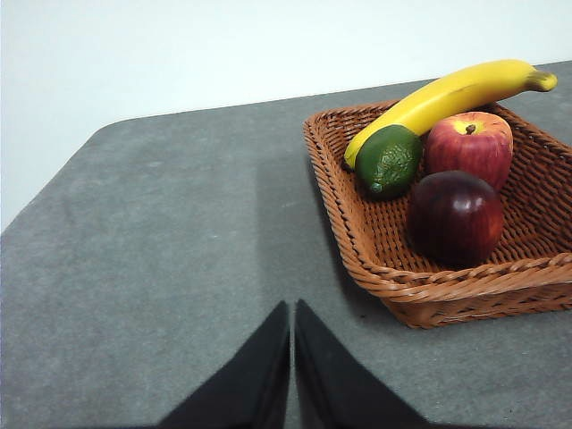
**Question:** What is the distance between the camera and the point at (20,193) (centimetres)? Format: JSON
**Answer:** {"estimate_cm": 73.8}

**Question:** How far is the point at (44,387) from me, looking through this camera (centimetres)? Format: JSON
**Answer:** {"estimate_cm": 25.2}

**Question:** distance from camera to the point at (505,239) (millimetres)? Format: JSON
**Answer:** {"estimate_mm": 311}

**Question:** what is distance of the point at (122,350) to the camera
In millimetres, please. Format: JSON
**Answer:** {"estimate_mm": 271}

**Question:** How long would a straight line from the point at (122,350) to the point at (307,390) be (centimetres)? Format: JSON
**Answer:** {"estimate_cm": 21.5}

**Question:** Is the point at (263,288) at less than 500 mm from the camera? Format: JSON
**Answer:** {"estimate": true}

